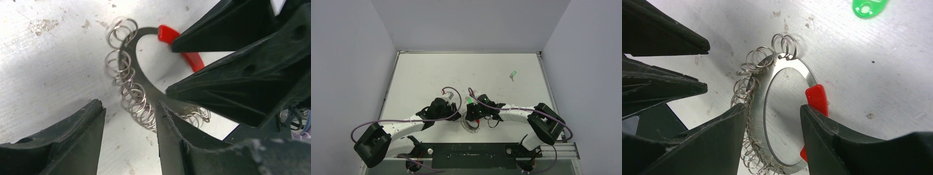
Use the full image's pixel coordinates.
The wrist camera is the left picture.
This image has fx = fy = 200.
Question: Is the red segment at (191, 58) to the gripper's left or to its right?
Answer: Right

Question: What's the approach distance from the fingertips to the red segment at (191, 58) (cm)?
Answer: 9.1 centimeters

